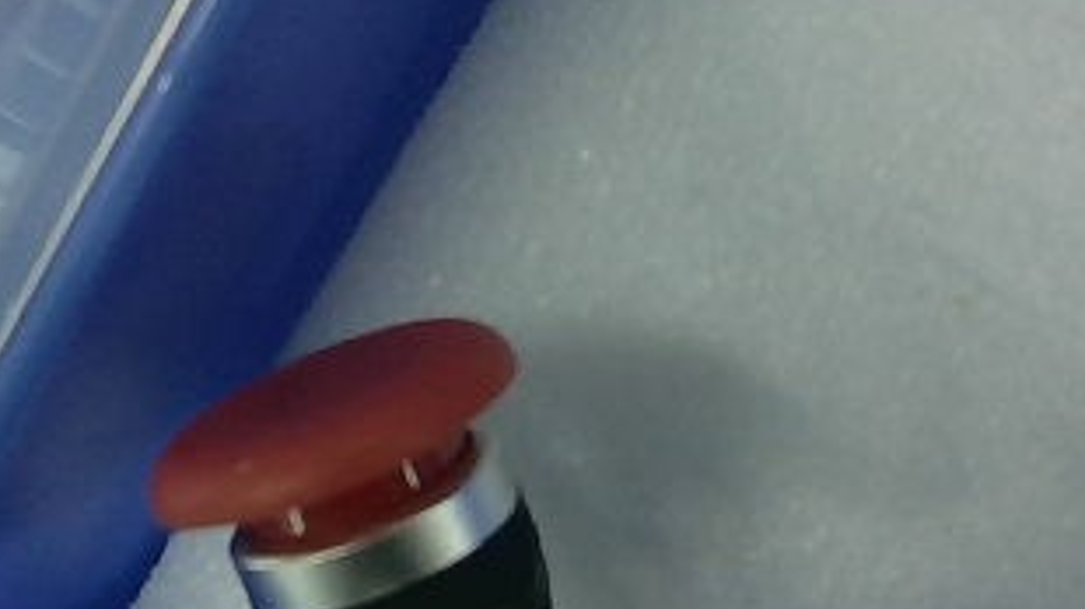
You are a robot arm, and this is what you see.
Query: How far away does the red-capped button located at (344, 442) sit from the point where this was shot? Round it. Reply in plain English.
Result: It's roughly 6 inches from the lens.
